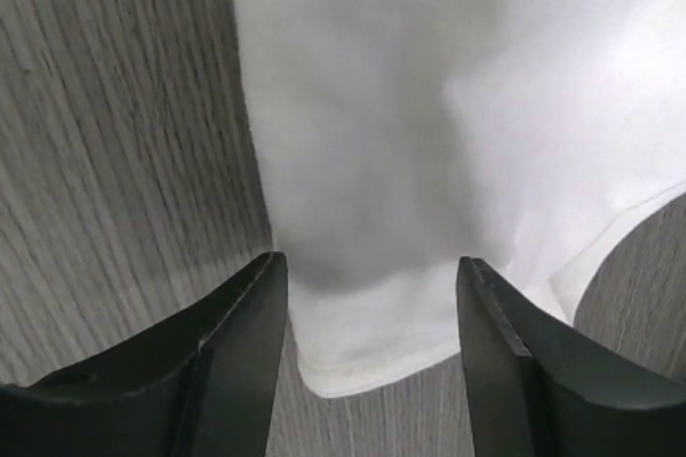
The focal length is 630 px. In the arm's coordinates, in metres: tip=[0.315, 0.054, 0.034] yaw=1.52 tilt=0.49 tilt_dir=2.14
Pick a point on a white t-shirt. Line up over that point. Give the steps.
White t-shirt: at (522, 23)
Spot straight below the gripper: (356, 247)
Offset right in the picture ~ 0.041 m
Offset up in the picture ~ 0.051 m
Picture right, in the arm's axes = (cos(yaw), sin(yaw)) = (cos(1.52), sin(1.52)) = (0.051, 0.999)
Picture up, in the arm's axes = (-sin(yaw), cos(yaw)) = (-0.999, 0.051)
Move = offset right * picture right + offset up * picture up = 0.041 * (0.051, 0.999) + 0.051 * (-0.999, 0.051) = (-0.049, 0.044) m
Goal = tip + move = (0.315, 0.054) + (-0.049, 0.044) = (0.266, 0.098) m
Length of the move = sqrt((-0.049)**2 + 0.044**2) = 0.066 m
Lined up before the move (within 0.02 m)? 0.066 >= 0.02, so no
